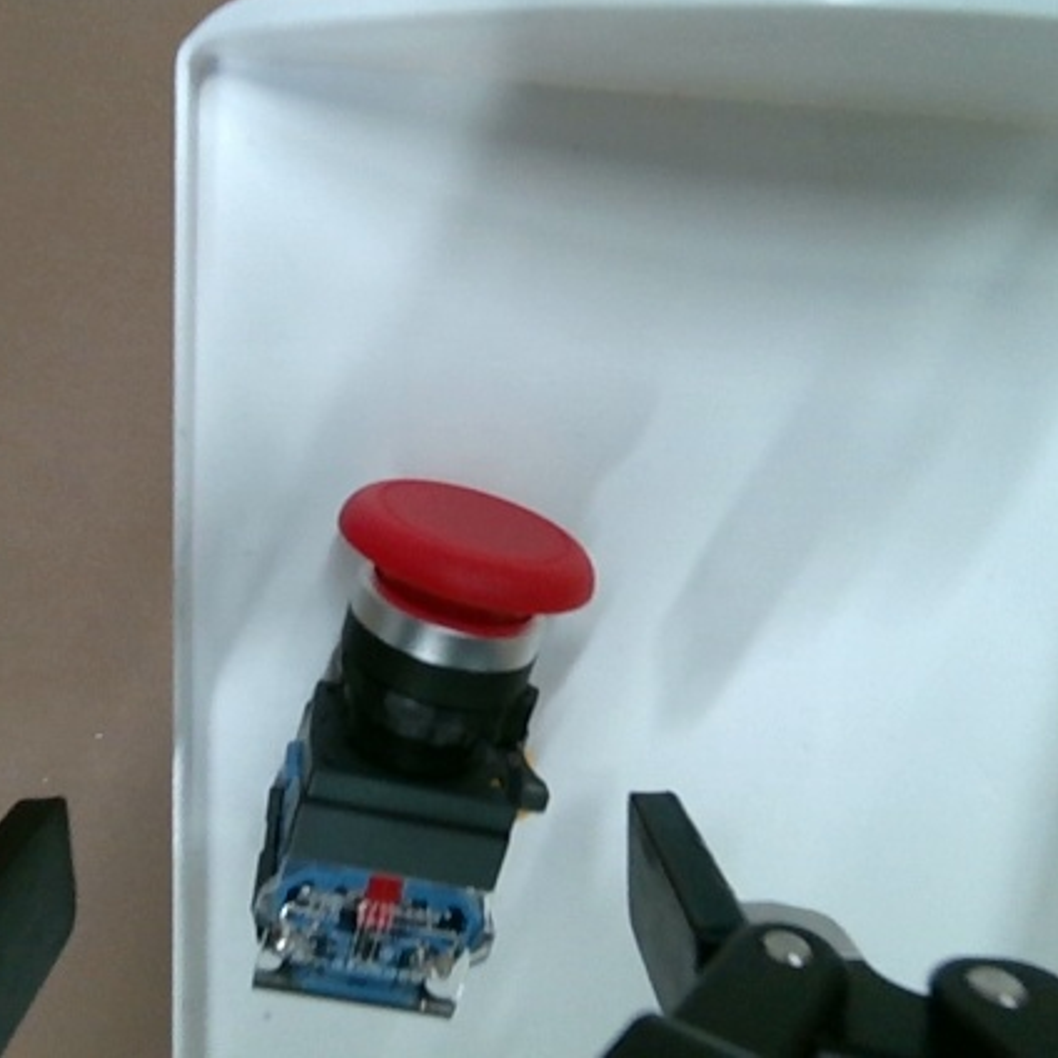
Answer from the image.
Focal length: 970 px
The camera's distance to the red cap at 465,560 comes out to fifteen centimetres.
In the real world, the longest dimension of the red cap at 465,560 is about four centimetres.
